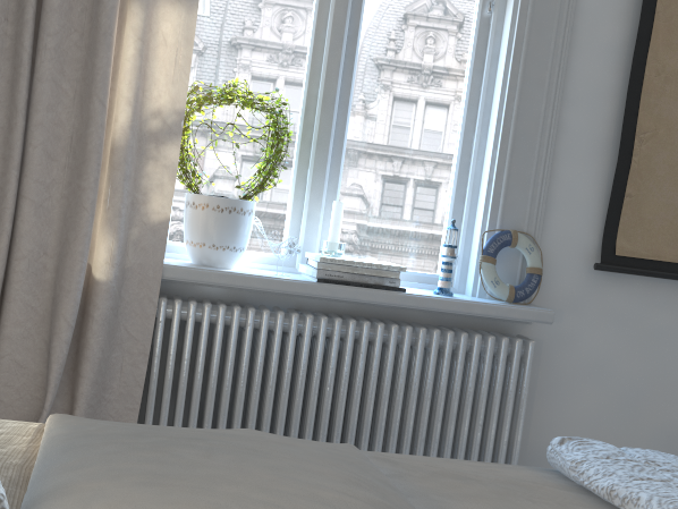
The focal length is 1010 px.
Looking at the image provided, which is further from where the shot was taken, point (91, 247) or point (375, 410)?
point (375, 410)

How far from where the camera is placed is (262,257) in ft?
10.4

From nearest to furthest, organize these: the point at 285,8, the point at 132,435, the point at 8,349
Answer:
the point at 132,435, the point at 8,349, the point at 285,8

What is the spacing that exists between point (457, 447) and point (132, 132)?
1.37 meters

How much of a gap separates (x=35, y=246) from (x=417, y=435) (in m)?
1.26

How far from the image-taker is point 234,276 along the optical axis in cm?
287

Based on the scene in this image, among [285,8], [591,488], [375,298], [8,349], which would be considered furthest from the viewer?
[285,8]

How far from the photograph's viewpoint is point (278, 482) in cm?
124

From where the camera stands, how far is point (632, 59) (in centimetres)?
325

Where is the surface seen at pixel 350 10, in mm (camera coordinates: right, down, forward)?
(35, -761, 3174)

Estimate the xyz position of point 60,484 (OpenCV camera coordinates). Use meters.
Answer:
(-0.34, 0.28, 1.20)

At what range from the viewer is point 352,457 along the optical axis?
159 cm

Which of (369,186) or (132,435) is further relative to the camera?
(369,186)

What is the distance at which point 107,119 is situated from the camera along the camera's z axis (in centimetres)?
277

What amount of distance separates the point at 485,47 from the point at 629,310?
96 centimetres

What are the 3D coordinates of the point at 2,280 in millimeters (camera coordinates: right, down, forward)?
(-906, 70, 2661)

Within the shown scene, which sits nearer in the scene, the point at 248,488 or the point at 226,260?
the point at 248,488

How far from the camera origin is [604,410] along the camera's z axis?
10.9 ft

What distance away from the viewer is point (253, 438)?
1582 millimetres

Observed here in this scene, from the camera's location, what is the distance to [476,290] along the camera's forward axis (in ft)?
10.5

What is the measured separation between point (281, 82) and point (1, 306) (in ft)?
3.67

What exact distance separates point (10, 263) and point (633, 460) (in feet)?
5.55

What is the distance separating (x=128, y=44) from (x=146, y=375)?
3.25 feet
